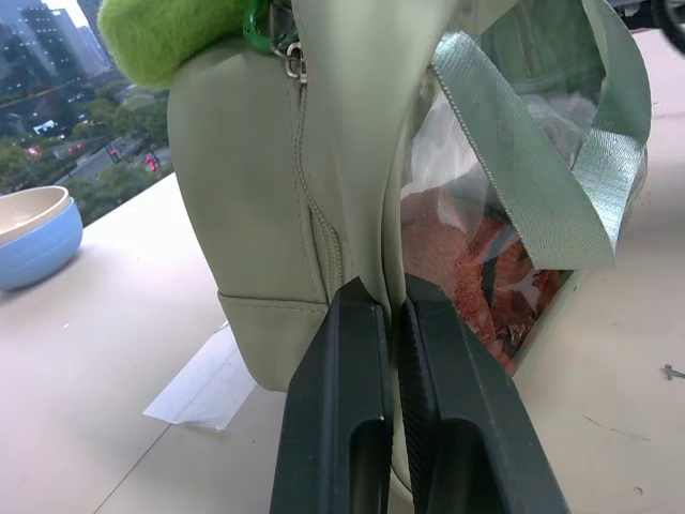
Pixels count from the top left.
* **the surface at [41, 273] depth (from camera):** 42 centimetres.
* **the surface at [592, 222] to the surface at [598, 374] straight line:** 9 centimetres.
* **farther from viewpoint the surface at [598, 374] vs the surface at [308, 181]:** The surface at [598, 374].
